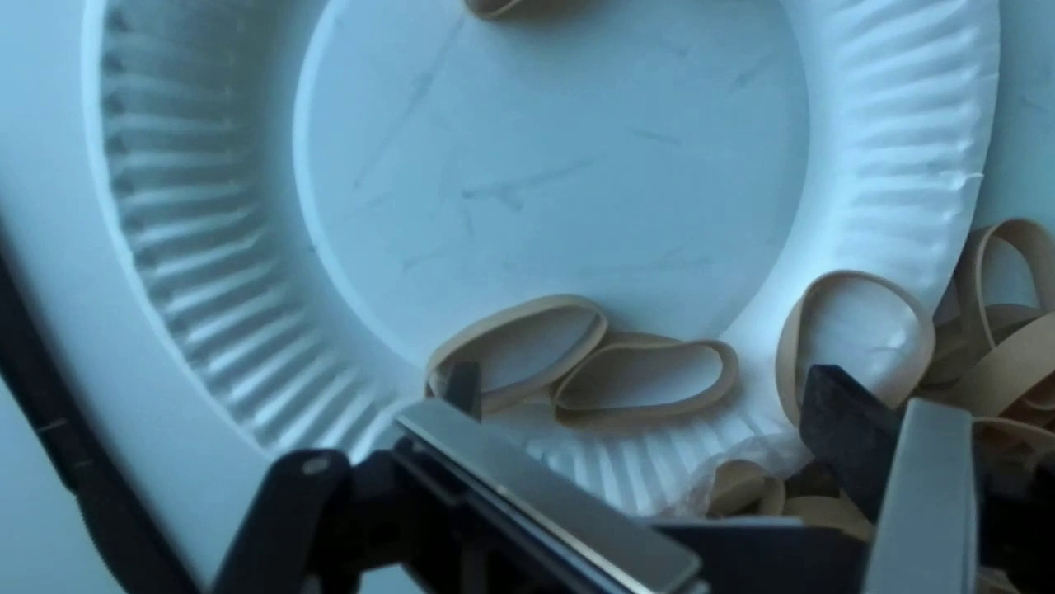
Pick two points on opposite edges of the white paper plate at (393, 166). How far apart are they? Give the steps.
True size ≈ 21.9 cm
Edges: (128, 256), (955, 256)
Size in the image = 955 - 128 = 827 px
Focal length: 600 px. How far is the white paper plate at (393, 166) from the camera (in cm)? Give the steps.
Distance from the camera = focal length * true size / size in the image = 600 * 21.9 / 827 = 15.9 cm
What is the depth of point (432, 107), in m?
0.159
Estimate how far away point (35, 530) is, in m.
0.190
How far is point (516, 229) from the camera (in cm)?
17.0
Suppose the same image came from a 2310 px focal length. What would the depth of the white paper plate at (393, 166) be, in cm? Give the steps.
Distance from the camera = focal length * true size / size in the image = 2310 * 21.9 / 827 = 61.2 cm
